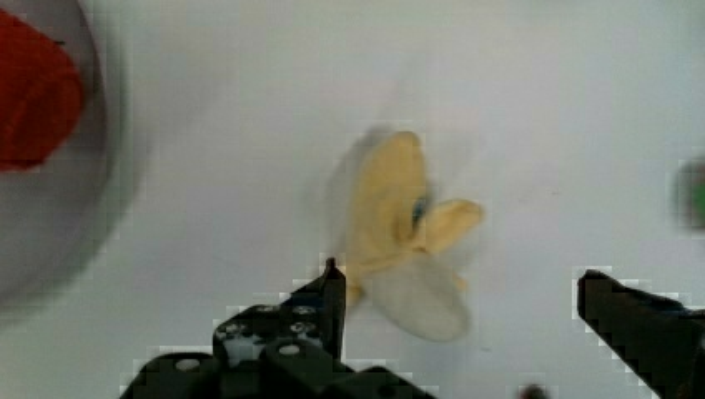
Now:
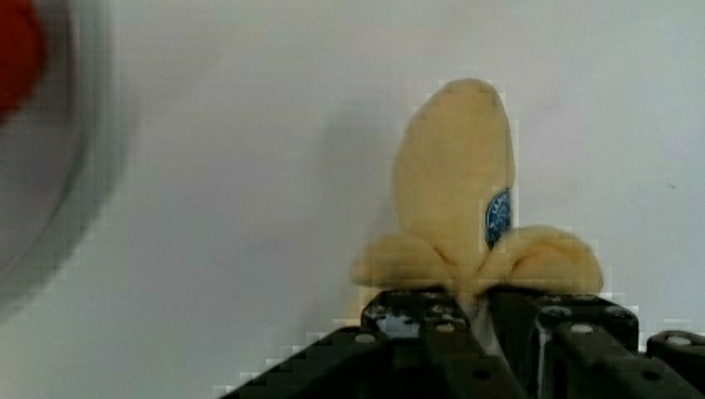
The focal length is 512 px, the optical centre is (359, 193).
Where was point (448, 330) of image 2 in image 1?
on the gripper
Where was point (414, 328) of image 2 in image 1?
on the gripper
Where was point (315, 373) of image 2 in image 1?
on the gripper
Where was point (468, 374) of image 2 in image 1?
on the gripper
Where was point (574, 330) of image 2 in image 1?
on the gripper
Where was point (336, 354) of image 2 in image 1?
on the gripper
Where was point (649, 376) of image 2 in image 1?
on the gripper
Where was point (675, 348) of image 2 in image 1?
on the gripper
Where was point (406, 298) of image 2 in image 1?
on the gripper
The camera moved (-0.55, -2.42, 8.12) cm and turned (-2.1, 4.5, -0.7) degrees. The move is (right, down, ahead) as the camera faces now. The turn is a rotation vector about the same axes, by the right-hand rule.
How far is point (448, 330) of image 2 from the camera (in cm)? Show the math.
Same point in image 1: it moves with the camera, so can't triangulate
Depth by eye: about 11.2 cm
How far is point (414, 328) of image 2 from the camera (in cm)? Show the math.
Same point in image 1: it moves with the camera, so can't triangulate
Depth by eye: about 11.4 cm
